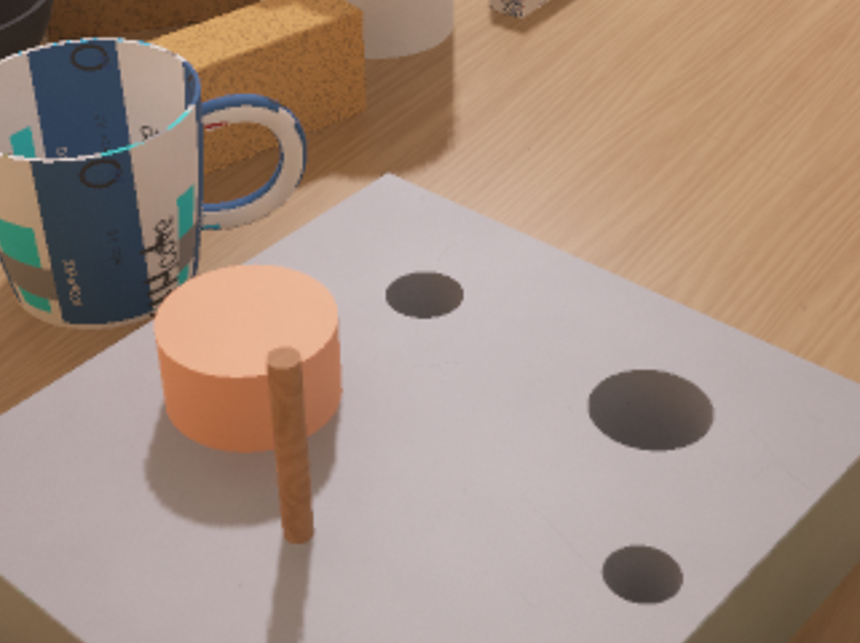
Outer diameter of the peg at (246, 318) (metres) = 0.050
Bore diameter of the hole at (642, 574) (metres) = 0.019
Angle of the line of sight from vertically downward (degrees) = 52
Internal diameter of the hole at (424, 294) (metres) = 0.024
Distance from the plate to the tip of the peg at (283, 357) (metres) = 0.057
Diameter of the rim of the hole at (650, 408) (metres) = 0.034
